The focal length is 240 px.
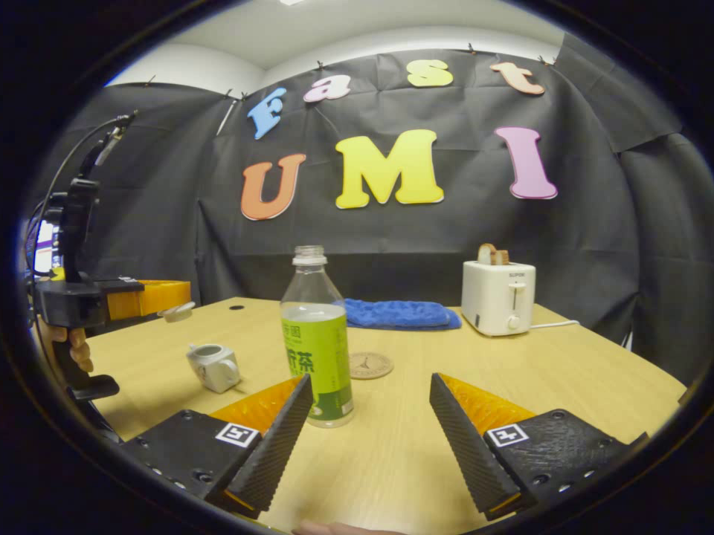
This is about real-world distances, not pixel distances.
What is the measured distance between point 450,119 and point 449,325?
0.77 meters

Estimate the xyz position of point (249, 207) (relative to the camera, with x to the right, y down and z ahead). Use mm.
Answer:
(-475, -298, 942)

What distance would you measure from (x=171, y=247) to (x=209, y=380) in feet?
3.49

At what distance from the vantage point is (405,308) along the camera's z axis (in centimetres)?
59.7

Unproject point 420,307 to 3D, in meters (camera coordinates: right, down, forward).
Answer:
(0.163, 0.117, 0.591)

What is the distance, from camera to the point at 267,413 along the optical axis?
0.09m

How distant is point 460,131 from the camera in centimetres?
62.5

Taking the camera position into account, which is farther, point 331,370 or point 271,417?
point 331,370

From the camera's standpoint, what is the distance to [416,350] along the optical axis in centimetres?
40.2

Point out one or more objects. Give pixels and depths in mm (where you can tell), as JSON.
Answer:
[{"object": "white lid", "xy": [177, 313], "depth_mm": 208}, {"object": "folded blue towel", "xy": [398, 313], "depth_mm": 566}, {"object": "white toaster", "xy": [498, 296], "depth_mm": 397}, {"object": "uncapped water bottle", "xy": [317, 337]}, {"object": "round coaster", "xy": [370, 365], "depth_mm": 347}, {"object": "small white teapot", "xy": [214, 366], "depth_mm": 248}]

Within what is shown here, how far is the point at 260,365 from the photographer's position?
34.0 cm

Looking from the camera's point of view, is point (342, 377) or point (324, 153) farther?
point (324, 153)

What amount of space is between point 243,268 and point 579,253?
125.1cm

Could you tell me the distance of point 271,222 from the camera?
2.921ft

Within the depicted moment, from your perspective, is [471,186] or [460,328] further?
[471,186]

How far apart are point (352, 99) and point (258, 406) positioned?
113.5 cm

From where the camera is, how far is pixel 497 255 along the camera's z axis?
468 millimetres

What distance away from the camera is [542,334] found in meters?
0.37
